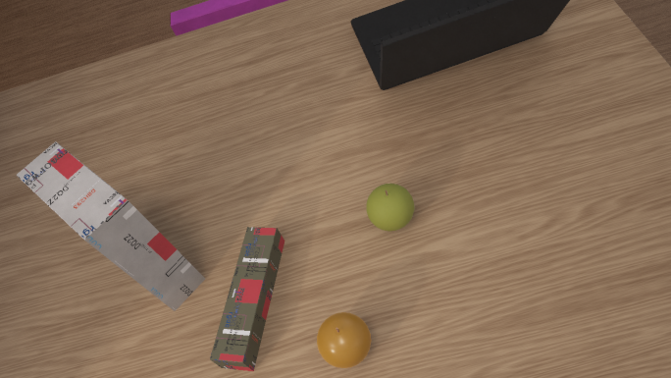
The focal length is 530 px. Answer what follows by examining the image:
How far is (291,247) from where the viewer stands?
2.587 feet

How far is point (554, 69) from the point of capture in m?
0.87

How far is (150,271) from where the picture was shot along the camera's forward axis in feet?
2.29

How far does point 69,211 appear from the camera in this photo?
0.63 metres

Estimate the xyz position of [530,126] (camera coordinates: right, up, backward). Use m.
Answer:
(0.304, 0.098, -0.819)

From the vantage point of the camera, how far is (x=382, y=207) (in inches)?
28.47

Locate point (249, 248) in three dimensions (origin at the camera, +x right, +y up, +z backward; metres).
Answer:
(-0.123, -0.086, -0.755)

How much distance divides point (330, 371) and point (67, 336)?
0.41m

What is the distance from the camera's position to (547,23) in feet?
2.88

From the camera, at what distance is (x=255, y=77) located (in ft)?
3.37

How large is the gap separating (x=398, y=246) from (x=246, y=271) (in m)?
0.22

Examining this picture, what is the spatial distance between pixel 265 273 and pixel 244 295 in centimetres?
4.0

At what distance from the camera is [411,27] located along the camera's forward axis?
990 mm

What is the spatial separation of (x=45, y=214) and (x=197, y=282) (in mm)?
363

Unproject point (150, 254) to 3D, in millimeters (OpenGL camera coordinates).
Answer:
(-240, -86, -683)

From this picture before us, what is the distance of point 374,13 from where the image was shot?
104.0cm
